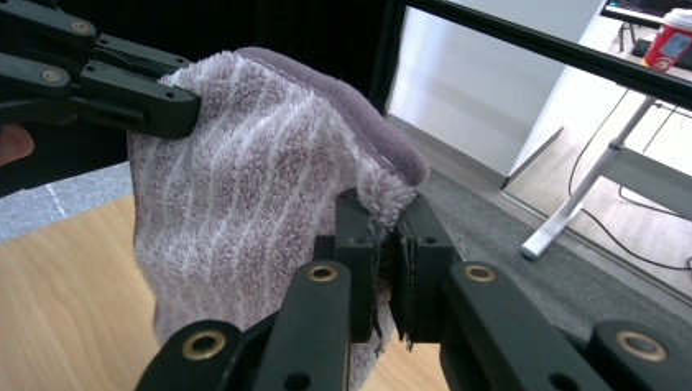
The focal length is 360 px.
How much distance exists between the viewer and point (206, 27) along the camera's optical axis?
127.2 cm

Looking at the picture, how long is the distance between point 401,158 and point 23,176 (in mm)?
1600

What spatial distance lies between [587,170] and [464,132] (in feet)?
2.47

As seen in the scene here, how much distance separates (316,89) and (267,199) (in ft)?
0.15

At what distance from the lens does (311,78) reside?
0.14 m

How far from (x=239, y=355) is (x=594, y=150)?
7.974 ft

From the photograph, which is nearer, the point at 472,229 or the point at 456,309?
the point at 456,309

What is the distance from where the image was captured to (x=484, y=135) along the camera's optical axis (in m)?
1.61

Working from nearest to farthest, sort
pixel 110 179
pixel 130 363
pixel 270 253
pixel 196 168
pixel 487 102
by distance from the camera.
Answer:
pixel 270 253, pixel 196 168, pixel 130 363, pixel 110 179, pixel 487 102

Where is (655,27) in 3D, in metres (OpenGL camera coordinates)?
(0.937, 0.511, -1.077)

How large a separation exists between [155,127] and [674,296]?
1.82m

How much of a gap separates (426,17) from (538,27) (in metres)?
0.47

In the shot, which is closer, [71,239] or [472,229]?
[71,239]

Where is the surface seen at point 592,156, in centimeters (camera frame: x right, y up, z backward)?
(135.8, 21.3, -195.3)

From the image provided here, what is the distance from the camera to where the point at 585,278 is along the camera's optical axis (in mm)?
1345

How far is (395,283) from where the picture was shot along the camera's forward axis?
8.9 centimetres

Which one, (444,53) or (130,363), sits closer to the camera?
(130,363)

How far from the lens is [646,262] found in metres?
1.45

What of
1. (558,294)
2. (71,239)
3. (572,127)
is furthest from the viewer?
(572,127)

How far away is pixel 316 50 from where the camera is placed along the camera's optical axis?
1.63m

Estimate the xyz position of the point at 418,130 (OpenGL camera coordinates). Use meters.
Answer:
(0.376, 0.338, -1.858)

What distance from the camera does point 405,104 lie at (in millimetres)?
1840

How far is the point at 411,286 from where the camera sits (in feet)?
0.26
